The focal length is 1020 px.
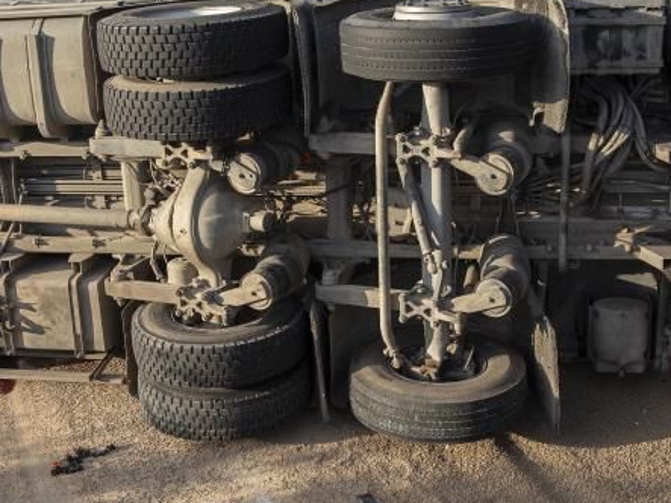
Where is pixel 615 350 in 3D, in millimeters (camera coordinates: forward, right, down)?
(6778, 1825, 642)

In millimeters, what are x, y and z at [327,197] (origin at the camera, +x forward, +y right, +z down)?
(6635, -52, -353)

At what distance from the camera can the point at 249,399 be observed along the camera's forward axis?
621 cm

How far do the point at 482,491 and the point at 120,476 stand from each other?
2142mm

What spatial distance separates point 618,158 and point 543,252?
2.53 feet

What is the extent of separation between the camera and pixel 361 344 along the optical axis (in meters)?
6.77

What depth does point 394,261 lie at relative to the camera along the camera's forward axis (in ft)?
22.6

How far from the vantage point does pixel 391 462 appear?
617 centimetres

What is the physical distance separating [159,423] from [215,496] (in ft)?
2.23

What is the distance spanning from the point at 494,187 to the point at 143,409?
2660 millimetres

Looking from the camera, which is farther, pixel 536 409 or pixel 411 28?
pixel 536 409

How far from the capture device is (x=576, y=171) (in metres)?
6.35

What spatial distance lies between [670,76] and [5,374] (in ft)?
16.3

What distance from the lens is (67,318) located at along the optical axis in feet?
23.6

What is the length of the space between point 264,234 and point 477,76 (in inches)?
66.1

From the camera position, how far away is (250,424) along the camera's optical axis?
625 centimetres

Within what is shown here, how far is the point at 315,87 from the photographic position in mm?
6189

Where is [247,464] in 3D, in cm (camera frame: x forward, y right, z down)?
(620, -53, 128)

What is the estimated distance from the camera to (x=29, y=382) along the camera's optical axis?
7.38 m

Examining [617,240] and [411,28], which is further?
[617,240]
